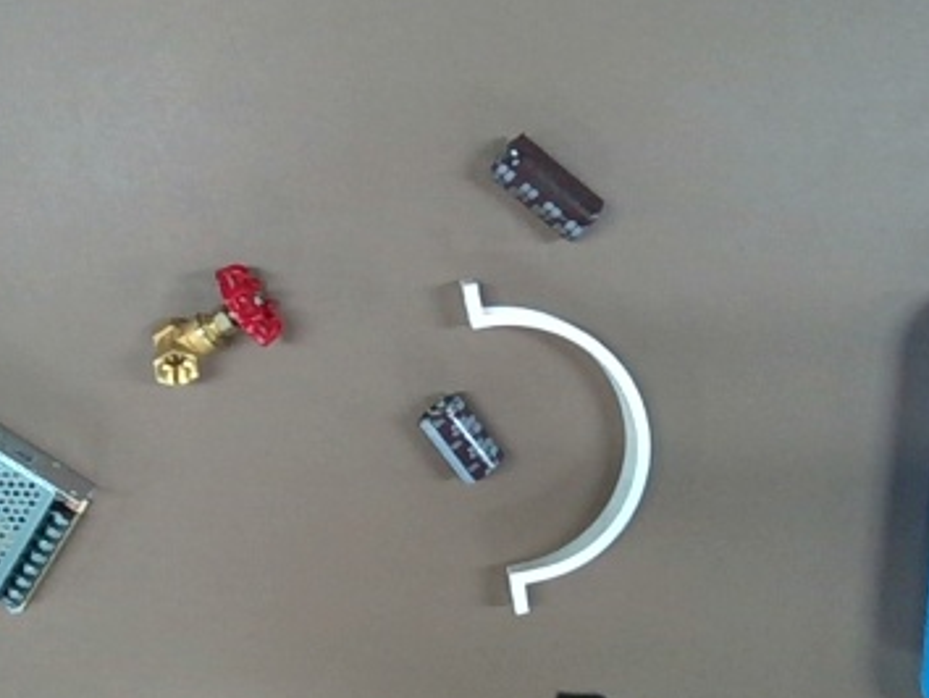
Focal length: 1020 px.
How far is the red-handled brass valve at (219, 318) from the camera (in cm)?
58.2
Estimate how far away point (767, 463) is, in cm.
60.4
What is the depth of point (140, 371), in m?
0.613
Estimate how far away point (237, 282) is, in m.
0.564
